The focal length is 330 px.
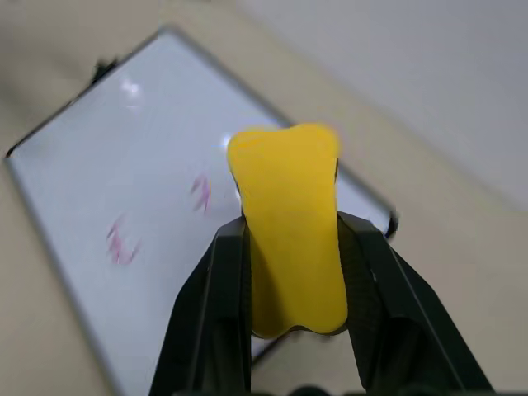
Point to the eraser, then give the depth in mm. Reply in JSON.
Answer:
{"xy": [287, 223], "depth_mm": 93}

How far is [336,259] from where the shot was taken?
0.090 meters

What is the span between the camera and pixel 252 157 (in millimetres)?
100

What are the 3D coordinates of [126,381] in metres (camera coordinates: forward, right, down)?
(0.203, -0.084, 0.116)

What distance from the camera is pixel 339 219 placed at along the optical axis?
9.4 centimetres

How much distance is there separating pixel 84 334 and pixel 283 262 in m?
0.193

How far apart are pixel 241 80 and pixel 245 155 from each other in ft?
0.656

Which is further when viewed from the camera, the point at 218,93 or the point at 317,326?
the point at 218,93

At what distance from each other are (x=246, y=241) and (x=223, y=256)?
13mm

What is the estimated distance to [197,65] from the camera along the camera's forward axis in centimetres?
27.5

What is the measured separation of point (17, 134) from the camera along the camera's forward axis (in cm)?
30.0

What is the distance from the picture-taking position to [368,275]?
70 millimetres

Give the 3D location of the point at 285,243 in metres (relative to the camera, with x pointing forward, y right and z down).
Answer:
(0.091, 0.007, 0.013)

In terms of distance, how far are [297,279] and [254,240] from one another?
0.052 ft

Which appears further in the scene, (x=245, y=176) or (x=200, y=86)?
(x=200, y=86)

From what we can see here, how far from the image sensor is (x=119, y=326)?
0.705 ft

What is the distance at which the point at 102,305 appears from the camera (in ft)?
0.731

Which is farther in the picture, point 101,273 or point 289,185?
point 101,273
